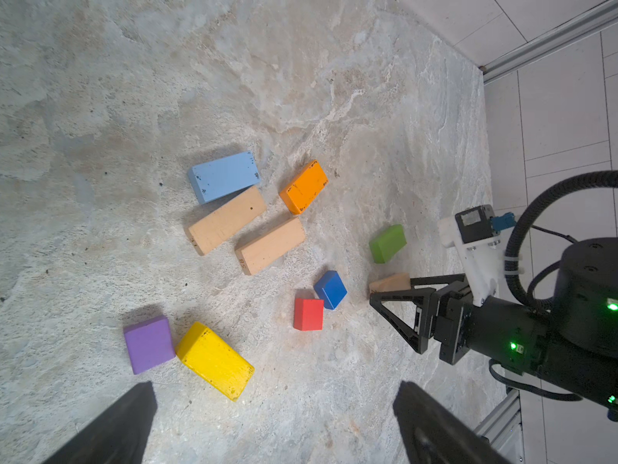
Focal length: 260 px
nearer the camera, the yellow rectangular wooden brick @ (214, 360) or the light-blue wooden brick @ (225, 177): yellow rectangular wooden brick
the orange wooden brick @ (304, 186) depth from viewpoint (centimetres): 28.2
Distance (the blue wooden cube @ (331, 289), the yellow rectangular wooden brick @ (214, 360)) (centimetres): 14.8
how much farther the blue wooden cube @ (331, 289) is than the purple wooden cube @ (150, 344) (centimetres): 12.4
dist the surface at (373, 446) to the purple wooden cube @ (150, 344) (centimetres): 32.2
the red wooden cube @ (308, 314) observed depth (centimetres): 26.9
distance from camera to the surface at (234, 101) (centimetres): 25.1
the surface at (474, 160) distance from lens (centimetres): 61.9
